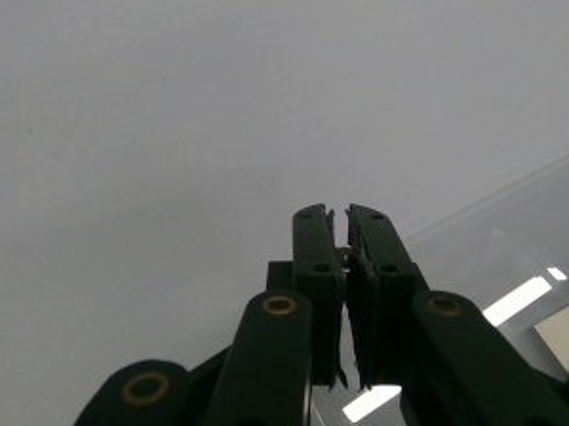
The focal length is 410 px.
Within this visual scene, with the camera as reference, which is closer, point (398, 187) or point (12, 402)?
point (12, 402)

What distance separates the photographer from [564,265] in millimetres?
163

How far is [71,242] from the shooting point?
5.81 inches

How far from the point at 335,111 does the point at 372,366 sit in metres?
0.12

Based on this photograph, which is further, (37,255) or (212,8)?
(212,8)

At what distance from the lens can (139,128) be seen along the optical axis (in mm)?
166

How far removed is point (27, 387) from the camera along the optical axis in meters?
0.13

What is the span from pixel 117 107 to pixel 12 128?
3.9cm

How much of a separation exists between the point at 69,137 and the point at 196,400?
0.445 feet

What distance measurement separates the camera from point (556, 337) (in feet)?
0.50

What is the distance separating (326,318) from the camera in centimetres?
8.1

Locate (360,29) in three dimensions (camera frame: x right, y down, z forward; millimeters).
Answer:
(36, -88, 196)

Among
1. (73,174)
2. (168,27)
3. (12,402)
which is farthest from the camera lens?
(168,27)

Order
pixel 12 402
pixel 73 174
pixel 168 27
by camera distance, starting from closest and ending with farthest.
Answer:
pixel 12 402 < pixel 73 174 < pixel 168 27

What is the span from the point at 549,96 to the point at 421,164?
80 millimetres

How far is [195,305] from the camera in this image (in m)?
0.14

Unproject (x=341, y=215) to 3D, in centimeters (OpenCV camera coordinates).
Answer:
(2.2, 0.1, 16.1)

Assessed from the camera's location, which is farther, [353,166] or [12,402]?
[353,166]

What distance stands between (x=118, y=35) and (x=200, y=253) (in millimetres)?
106

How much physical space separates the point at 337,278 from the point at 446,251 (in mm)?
97

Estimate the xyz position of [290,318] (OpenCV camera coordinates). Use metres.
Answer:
(0.001, 0.018, 0.070)

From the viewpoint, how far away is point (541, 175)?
17.7cm

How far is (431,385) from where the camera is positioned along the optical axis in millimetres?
67
